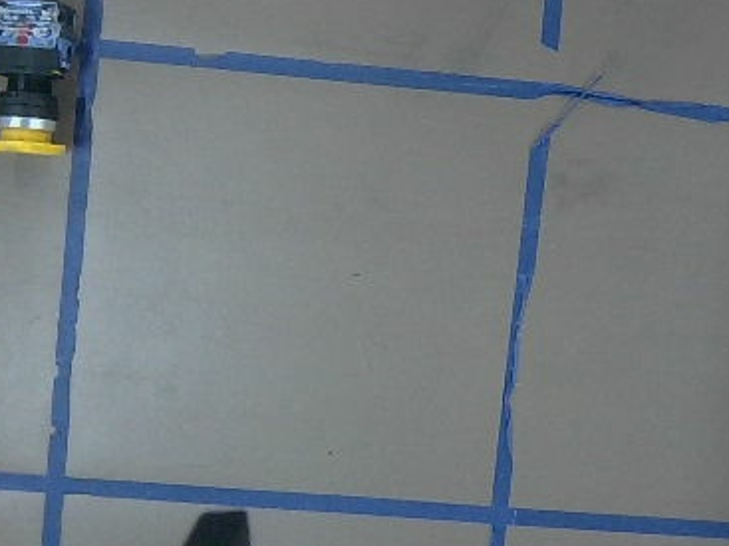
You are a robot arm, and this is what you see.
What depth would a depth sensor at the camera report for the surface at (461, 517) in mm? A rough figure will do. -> 526
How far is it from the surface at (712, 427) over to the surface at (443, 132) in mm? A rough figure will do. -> 225
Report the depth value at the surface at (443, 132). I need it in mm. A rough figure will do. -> 494
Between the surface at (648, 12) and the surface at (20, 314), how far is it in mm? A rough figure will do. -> 376
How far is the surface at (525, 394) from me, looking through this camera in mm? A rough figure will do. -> 514
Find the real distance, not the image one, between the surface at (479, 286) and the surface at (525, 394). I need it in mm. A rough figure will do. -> 66
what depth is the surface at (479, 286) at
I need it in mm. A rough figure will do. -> 506
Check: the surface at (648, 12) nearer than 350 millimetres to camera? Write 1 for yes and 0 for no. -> 0
